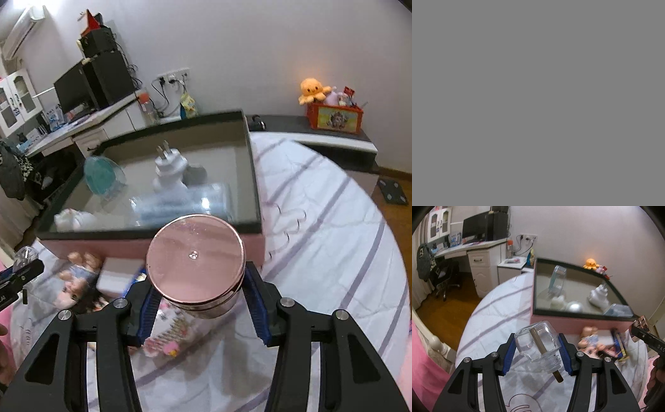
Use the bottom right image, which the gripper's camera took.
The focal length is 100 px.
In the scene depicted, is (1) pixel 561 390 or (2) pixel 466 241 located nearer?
(1) pixel 561 390

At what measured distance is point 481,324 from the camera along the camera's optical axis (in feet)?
0.528

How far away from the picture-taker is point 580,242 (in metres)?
0.934

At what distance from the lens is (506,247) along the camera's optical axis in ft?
3.323

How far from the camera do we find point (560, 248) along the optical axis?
3.504ft

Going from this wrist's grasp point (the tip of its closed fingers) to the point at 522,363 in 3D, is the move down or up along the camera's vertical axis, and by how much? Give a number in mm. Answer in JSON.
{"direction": "down", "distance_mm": 44}

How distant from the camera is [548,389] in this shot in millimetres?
104

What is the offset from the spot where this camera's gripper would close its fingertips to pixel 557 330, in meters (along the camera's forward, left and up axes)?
(0.035, -0.036, 0.000)

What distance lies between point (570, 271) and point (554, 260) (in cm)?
7.0

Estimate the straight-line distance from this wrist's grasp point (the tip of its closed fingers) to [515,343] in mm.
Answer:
33

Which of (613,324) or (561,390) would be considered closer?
(561,390)

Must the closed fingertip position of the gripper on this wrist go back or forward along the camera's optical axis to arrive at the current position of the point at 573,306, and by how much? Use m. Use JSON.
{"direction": "forward", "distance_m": 0.032}

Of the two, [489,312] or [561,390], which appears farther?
[489,312]

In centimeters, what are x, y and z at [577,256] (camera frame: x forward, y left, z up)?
(108.9, -55.3, 72.1)

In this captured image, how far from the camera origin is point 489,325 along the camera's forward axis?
0.162 metres

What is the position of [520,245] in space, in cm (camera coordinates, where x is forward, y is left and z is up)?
(110.2, 20.9, 88.0)

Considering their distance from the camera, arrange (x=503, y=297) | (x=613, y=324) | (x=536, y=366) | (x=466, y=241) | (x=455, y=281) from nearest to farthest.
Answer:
(x=536, y=366) → (x=613, y=324) → (x=503, y=297) → (x=466, y=241) → (x=455, y=281)

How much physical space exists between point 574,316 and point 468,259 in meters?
2.020

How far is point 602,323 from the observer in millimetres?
155

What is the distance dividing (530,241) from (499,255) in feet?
1.477

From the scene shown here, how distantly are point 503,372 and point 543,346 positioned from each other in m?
0.054

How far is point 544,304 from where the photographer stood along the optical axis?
0.709 ft

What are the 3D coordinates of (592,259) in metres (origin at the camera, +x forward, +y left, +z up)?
(0.955, -0.708, 0.637)

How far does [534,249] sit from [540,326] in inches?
52.01

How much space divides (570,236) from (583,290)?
3.608 feet

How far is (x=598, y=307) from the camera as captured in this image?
0.241 m

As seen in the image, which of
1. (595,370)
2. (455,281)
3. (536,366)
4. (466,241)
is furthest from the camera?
(455,281)
